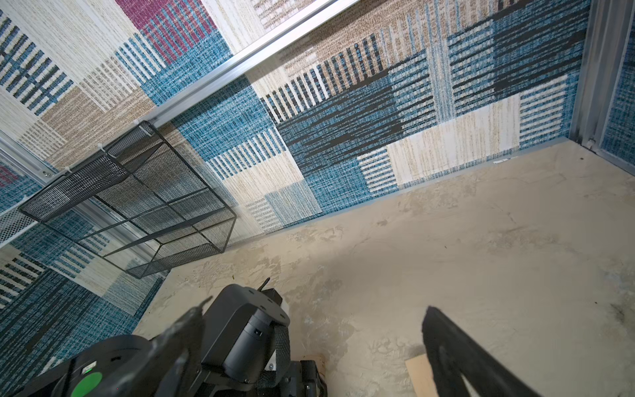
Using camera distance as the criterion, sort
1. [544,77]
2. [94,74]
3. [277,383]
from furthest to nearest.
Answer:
[94,74]
[544,77]
[277,383]

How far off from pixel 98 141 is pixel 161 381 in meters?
0.700

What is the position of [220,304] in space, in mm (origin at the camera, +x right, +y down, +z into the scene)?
(-82, 89, 194)

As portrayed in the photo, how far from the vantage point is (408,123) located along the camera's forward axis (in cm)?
47.8

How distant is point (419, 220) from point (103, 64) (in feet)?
2.285

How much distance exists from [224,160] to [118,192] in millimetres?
329

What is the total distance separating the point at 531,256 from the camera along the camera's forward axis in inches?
12.71

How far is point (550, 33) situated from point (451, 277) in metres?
0.413

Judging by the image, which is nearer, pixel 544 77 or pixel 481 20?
pixel 481 20

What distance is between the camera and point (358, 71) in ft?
1.406

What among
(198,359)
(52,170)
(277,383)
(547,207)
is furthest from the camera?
(52,170)

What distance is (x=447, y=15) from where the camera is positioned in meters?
0.370

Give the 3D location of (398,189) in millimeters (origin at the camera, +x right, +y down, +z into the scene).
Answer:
(215, -14, 570)

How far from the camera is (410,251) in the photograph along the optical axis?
16.33 inches

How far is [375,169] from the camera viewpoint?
0.546 m

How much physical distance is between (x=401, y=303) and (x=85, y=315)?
32.36 inches

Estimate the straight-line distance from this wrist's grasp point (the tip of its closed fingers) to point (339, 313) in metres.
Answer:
0.334

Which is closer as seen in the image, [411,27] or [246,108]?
[411,27]

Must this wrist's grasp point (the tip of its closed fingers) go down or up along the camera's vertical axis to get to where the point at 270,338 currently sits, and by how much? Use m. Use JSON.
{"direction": "down", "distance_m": 0.067}

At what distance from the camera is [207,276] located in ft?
2.146

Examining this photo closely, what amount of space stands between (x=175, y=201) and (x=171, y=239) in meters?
0.149

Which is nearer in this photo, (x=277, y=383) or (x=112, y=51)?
(x=277, y=383)

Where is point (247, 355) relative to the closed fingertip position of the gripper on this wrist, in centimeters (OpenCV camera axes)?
(-5.4, 7.5, 9.3)

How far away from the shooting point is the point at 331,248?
0.506 metres

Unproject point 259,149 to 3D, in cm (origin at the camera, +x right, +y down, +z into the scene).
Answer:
(-13.3, -10.6, 54.2)

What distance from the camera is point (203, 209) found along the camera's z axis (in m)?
0.654

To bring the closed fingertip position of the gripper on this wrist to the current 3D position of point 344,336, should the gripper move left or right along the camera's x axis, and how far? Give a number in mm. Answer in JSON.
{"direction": "right", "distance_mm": 50}
